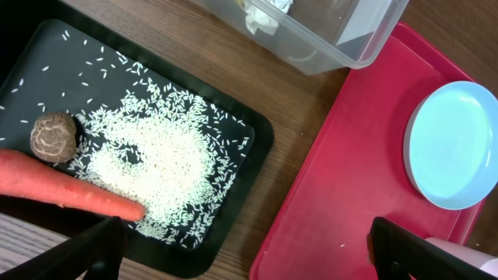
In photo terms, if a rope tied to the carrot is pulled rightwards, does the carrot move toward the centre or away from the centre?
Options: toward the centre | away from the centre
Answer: toward the centre
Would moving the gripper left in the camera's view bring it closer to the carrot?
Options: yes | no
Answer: yes
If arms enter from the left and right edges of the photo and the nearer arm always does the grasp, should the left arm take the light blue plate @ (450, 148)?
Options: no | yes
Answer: no
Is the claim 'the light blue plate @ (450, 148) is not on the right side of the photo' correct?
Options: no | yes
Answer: no
